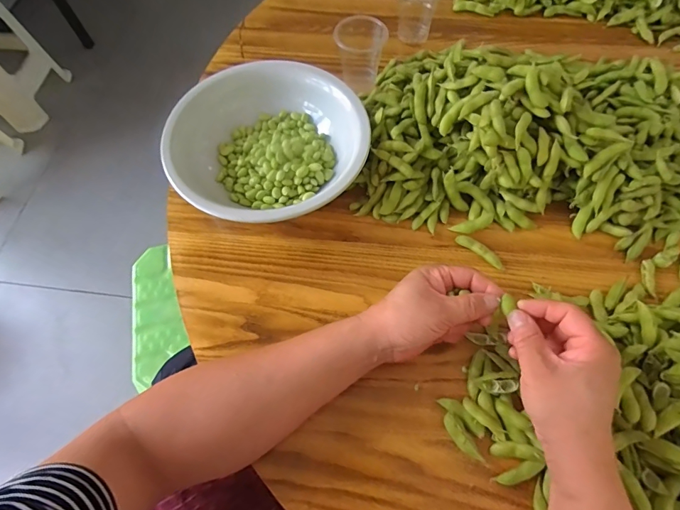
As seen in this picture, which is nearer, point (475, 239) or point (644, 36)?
point (475, 239)

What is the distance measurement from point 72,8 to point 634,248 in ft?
7.737

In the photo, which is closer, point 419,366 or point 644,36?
point 419,366

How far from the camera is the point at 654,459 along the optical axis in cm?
32.3

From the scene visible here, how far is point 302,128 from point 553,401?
1.312 ft

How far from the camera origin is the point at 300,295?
42.5cm

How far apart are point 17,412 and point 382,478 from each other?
4.252ft

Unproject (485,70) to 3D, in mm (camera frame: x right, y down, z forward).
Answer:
(158, -200, 427)

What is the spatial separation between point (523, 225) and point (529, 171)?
6.0 cm

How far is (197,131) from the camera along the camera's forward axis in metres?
0.455

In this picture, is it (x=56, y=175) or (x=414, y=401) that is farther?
(x=56, y=175)

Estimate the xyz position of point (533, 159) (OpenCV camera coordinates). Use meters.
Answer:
(0.207, -0.102, 0.418)

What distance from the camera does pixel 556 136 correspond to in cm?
41.6

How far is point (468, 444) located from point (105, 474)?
0.283m

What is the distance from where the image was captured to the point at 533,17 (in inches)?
24.29

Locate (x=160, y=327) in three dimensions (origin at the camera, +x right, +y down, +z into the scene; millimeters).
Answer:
(-306, 123, 683)

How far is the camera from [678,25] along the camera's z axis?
1.935ft

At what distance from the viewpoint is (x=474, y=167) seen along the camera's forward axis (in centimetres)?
44.7

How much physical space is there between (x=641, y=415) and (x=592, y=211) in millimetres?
209

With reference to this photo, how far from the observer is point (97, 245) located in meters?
1.461

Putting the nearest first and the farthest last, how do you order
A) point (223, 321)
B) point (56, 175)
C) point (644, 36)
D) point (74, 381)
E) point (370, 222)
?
point (223, 321)
point (370, 222)
point (644, 36)
point (74, 381)
point (56, 175)

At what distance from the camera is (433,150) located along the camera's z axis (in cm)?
44.6

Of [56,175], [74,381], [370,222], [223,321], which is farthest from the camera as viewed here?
[56,175]
